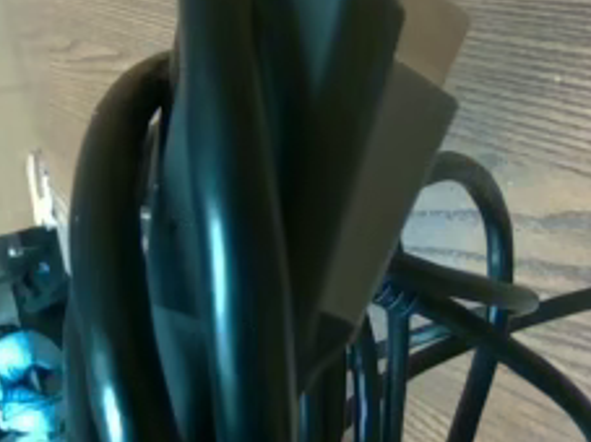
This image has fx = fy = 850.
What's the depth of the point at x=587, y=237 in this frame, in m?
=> 0.26
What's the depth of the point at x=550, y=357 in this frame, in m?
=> 0.29
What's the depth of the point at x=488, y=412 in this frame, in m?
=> 0.33
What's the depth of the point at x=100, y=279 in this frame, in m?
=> 0.07
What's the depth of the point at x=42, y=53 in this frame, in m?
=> 0.75
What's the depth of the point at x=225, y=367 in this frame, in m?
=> 0.07
